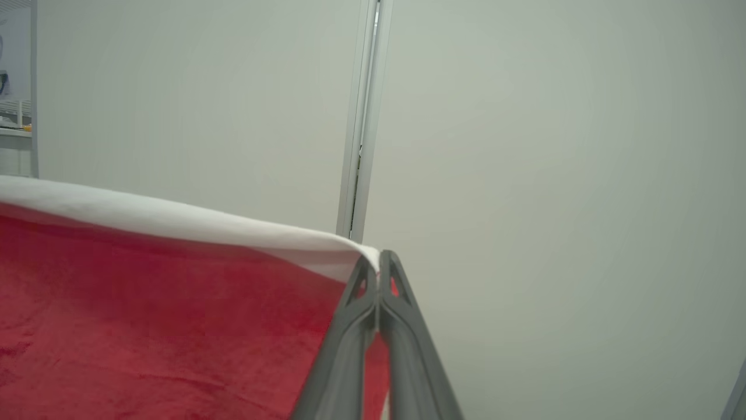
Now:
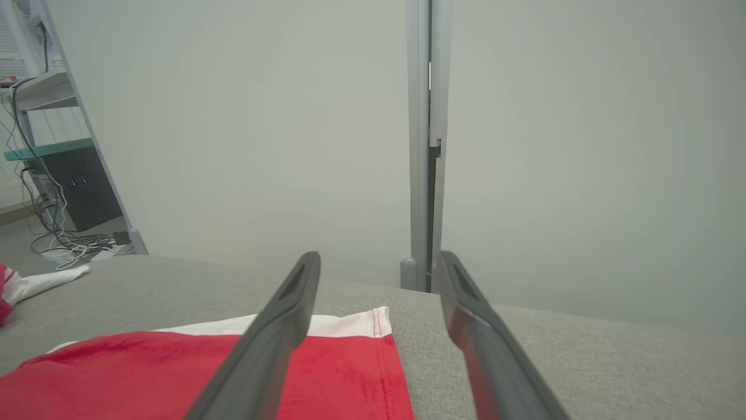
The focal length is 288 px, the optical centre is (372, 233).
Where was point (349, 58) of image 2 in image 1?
[288, 202]
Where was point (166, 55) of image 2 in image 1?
[130, 159]
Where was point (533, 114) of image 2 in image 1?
[405, 264]
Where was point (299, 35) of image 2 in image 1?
[253, 179]
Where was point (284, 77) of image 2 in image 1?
[234, 202]
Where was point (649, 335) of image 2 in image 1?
out of view
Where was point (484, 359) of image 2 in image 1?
on the gripper
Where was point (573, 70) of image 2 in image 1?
[428, 242]
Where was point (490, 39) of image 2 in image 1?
[382, 215]
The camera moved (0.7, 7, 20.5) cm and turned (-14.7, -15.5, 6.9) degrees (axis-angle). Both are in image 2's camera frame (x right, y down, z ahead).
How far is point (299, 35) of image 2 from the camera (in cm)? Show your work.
Same point in image 1: (253, 179)
Lens distortion: small
Corrected for the turn = (253, 179) rotated by (14.7, 15.5, -6.9) degrees = (322, 115)
Shift in y = 115 - 35 = 80 px
Pixels from centre = 115 - 233 = -118 px
Depth = (focal length * move down - pixels from centre * move ahead) / shift = (288 * 7 - (-118) * 20.5) / 80 = (2016 - (-2419)) / 80 = 4435 / 80 = 55.4 cm
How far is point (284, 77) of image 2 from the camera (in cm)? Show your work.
Same point in image 1: (234, 202)
Lens distortion: small
Corrected for the turn = (234, 202) rotated by (14.7, 15.5, -6.9) degrees = (309, 142)
Shift in y = 142 - 77 = 65 px
Pixels from centre = 142 - 233 = -91 px
Depth = (focal length * move down - pixels from centre * move ahead) / shift = (288 * 7 - (-91) * 20.5) / 65 = (2016 - (-1865.5)) / 65 = 3881.5 / 65 = 59.7 cm
